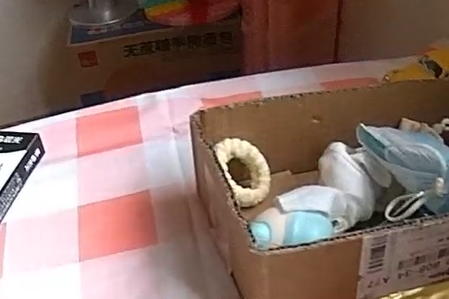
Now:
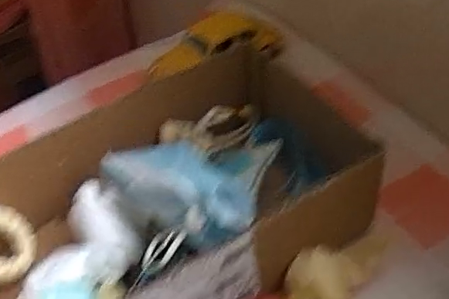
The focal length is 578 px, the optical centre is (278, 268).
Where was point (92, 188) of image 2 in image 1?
[341, 147]
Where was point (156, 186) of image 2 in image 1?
[412, 153]
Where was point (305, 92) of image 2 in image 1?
out of view
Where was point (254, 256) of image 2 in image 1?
out of view
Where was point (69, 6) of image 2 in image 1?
[289, 14]
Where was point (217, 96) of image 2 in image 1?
out of view
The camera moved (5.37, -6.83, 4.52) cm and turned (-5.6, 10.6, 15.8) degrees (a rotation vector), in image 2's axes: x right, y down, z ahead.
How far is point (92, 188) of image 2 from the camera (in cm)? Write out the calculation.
Same point in image 1: (341, 147)
Lens distortion: too large to triangulate
Estimated depth ≈ 31.3 cm
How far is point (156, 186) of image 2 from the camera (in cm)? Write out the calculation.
Same point in image 1: (412, 153)
Lens distortion: too large to triangulate
Estimated depth ≈ 28.1 cm
